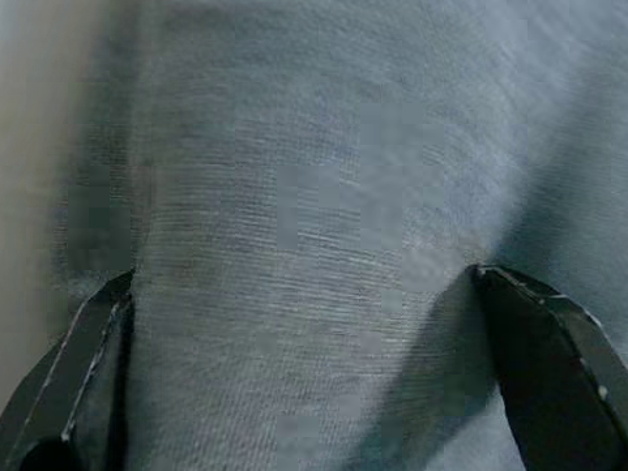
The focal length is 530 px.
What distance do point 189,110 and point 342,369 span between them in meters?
0.044

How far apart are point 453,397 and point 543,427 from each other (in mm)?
17

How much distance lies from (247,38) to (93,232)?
0.045 metres

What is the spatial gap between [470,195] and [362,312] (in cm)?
3.2

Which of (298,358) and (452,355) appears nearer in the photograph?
(298,358)

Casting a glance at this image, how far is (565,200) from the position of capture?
10.9cm

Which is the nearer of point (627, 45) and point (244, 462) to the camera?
point (244, 462)

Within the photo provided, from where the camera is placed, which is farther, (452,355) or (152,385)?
(452,355)

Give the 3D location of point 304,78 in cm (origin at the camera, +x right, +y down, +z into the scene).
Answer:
(-0.1, -2.2, 7.5)

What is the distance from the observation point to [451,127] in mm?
90

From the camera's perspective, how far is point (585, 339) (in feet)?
0.269

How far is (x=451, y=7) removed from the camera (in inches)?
3.42

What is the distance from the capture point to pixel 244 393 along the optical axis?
74 millimetres

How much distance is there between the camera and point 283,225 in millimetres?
73

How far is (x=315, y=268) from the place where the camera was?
2.96 inches

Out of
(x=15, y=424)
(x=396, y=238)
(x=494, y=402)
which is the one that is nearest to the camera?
(x=15, y=424)

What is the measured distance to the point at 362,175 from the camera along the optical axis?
0.079 meters

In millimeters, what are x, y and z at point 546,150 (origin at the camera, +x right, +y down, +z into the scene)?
(45, -17, 107)

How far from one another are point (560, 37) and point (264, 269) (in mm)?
76

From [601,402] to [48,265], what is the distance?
0.090 metres

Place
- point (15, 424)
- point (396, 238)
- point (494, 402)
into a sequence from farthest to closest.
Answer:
point (494, 402), point (396, 238), point (15, 424)

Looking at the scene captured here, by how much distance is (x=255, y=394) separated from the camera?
0.074m

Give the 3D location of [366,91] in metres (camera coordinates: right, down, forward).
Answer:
(0.008, -0.021, 0.079)
